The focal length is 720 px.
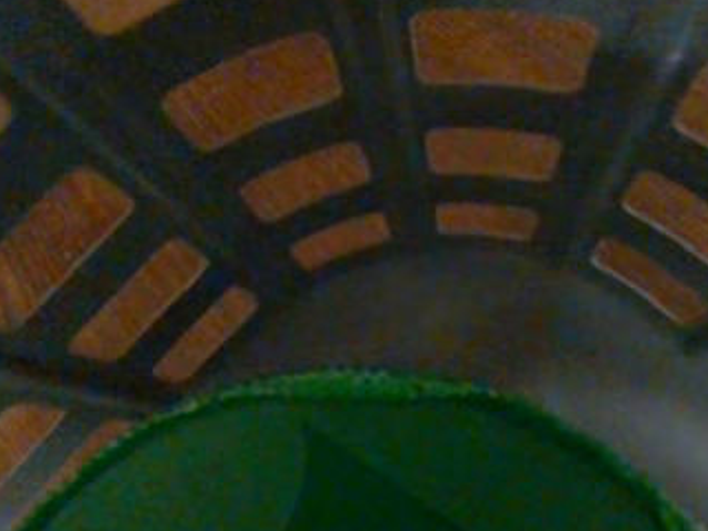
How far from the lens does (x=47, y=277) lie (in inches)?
3.31

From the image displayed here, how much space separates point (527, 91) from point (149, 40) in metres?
0.04

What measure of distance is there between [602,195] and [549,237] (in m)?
0.02

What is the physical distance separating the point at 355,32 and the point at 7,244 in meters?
0.04

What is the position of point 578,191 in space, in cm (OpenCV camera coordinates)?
(3.0, -1.0, 9.7)

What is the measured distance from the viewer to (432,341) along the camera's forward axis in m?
0.12

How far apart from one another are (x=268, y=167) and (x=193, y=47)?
2.4 cm

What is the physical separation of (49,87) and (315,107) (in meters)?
0.03

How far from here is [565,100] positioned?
8.0 centimetres

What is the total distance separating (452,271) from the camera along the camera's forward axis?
126mm

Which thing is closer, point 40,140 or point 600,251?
point 40,140

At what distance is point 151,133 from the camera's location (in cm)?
7.9

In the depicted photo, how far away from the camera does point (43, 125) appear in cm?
6.9

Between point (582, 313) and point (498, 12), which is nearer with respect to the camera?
point (498, 12)

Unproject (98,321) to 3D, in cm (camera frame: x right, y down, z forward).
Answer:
(-3.4, 0.8, 9.7)

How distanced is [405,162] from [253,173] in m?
0.02

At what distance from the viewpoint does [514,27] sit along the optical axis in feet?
0.23

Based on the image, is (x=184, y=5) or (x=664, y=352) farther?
(x=664, y=352)

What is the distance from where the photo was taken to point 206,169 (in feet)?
0.29

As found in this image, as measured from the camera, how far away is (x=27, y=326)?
3.45 inches

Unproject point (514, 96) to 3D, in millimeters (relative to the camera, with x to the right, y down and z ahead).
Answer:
(18, -19, 82)
